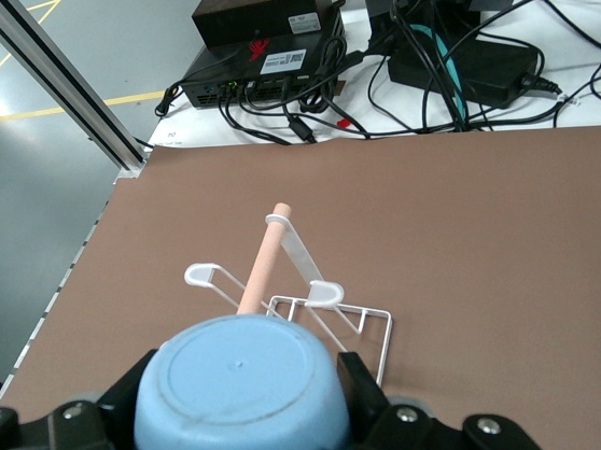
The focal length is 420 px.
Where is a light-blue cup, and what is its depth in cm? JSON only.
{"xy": [241, 396], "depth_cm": 11.6}
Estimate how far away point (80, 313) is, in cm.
55.6
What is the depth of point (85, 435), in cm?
9.8
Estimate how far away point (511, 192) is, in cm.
45.4
